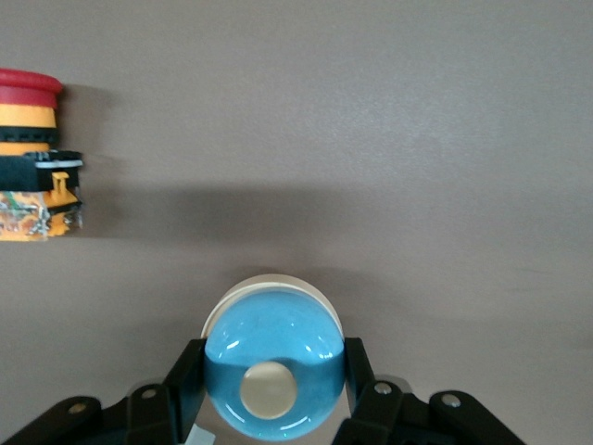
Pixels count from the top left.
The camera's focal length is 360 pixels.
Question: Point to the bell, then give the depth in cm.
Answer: column 272, row 333, 13.1 cm

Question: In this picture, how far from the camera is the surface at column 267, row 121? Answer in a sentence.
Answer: The camera is separated from the surface at column 267, row 121 by 18.1 cm.

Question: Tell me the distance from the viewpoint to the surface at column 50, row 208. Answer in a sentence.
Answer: From the viewpoint of this photo, the surface at column 50, row 208 is 17.0 cm away.

